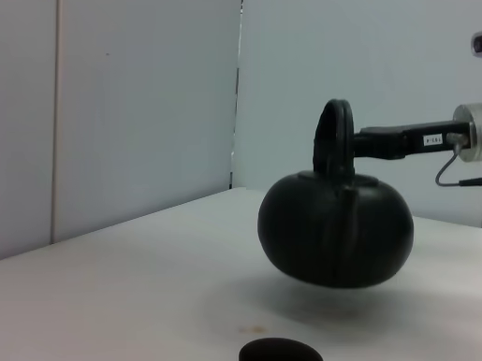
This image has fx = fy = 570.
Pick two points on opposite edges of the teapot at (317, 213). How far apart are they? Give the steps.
Physical size ≈ 10.8 cm
Opposite edges: (262, 245), (376, 180)
Size in pixels = √((376 − 262)² + (245 − 180)²) = 131 px
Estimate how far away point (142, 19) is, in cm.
72.0
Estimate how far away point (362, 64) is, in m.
0.868
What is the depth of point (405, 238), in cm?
44.3
